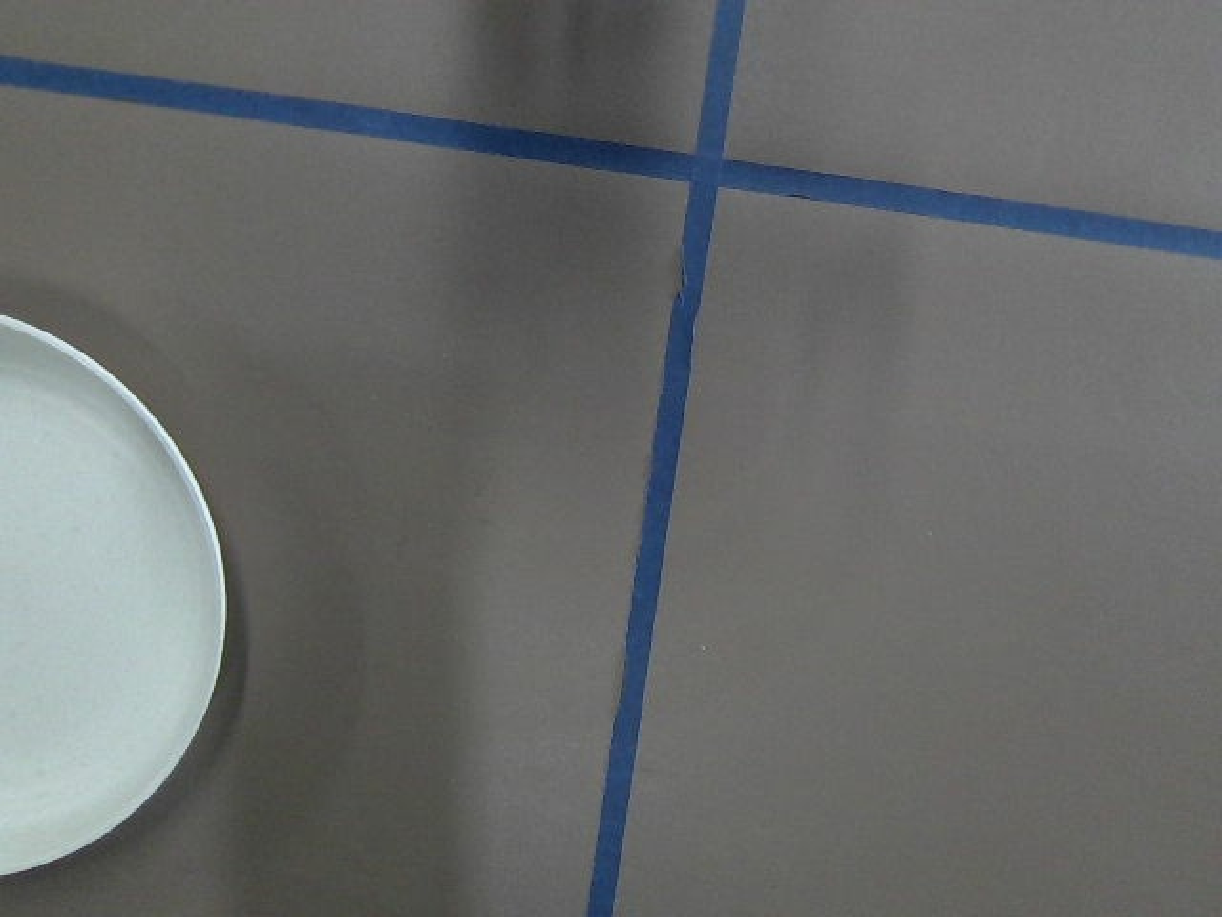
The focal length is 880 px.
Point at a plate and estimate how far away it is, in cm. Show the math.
Position in the image: (111, 577)
Endpoints: (112, 377), (112, 828)
Size in pixels = 828 − 377 = 451 px
Actual size ≈ 16.8 cm
Depth = focal length × actual size / size in pixels = 880 × 16.8 / 451 = 32.8 cm
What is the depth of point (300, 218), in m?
0.329
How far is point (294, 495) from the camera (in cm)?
34.0
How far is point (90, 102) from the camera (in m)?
0.324
